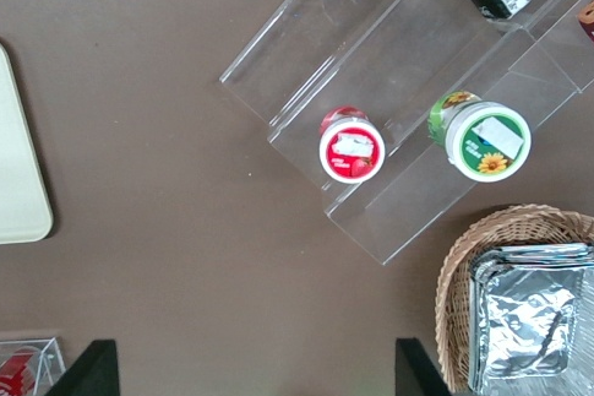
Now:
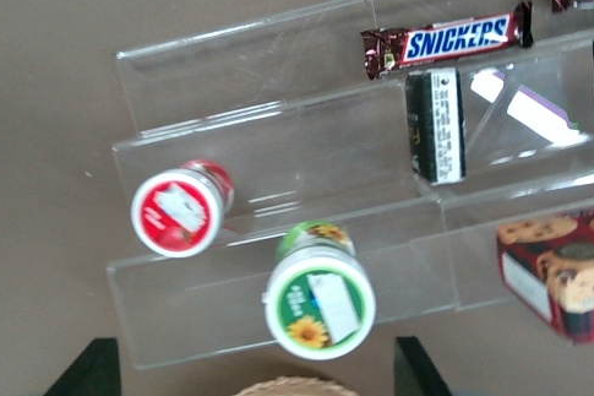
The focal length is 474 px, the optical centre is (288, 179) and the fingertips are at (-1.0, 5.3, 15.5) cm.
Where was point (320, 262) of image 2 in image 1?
[474, 117]
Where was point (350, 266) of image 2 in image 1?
[494, 107]
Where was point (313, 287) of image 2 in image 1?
[479, 134]
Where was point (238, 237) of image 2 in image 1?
[392, 145]
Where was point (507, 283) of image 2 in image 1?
out of view
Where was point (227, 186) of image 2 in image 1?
[364, 116]
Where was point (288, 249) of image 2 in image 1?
[442, 125]
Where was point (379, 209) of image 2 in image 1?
[480, 61]
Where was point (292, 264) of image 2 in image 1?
[456, 130]
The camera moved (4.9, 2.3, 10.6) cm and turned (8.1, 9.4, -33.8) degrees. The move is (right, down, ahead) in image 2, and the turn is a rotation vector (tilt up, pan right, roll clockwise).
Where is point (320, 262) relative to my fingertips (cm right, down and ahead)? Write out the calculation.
Match in image 1: (474, 117)
Lens distortion: small
Corrected for the turn = (474, 117) rotated by (-8.1, -9.4, 33.8) degrees = (378, 269)
Disparity in x = 378 − 320 = 58 px
Pixels from centre = 378 − 288 = 90 px
Depth = (focal length × move right − pixels from centre × move ahead) ÷ disparity = (474 × 4.9 − 90 × 10.6) ÷ 58 = (2322.6 − 954) ÷ 58 = 1368.6 ÷ 58 = 23.6 cm
Right of the camera = (x − centre x) × depth ÷ focal length = (320 − 288) × 23.6 ÷ 474 = 1.6 cm
Down from the camera = (y − centre y) × depth ÷ focal length = (262 − 179) × 23.6 ÷ 474 = 4.1 cm
Offset = (right, down, depth) − fingertips = (1.6, 4.1, 23.6) − (-1.0, 5.3, 15.5) = (2.6, -1.2, 8.1) cm
Between the fingers? no
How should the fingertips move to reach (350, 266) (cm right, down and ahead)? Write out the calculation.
Match in image 1: (494, 107)
Lens distortion: small
Corrected for the turn = (494, 107) rotated by (-8.1, -9.4, 33.8) degrees = (398, 271)
Disparity in x = 398 − 350 = 48 px
Pixels from centre = 398 − 288 = 110 px
Depth = (focal length × move right − pixels from centre × move ahead) ÷ disparity = (474 × 4.9 − 110 × 10.6) ÷ 48 = (2322.6 − 1166) ÷ 48 = 1156.6 ÷ 48 = 24.1 cm
Right of the camera = (x − centre x) × depth ÷ focal length = (350 − 288) × 24.1 ÷ 474 = 3.2 cm
Down from the camera = (y − centre y) × depth ÷ focal length = (266 − 179) × 24.1 ÷ 474 = 4.4 cm
Offset = (right, down, depth) − fingertips = (3.2, 4.4, 24.1) − (-1.0, 5.3, 15.5) = (4.2, -0.9, 8.6) cm
Between the fingers? no
